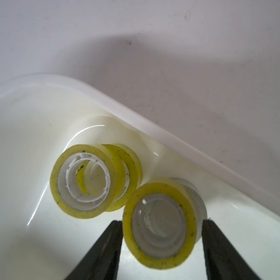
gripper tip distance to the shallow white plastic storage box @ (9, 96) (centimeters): 10.4
